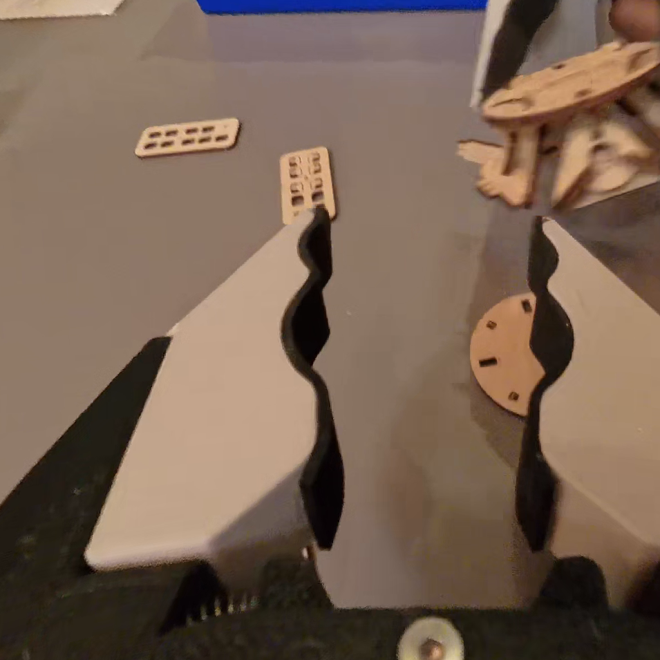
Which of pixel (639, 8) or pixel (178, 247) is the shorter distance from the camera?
pixel (639, 8)
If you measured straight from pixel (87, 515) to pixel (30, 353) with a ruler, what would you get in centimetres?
approximately 20.2 centimeters
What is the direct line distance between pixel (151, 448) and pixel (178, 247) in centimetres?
approximately 20.4 centimeters
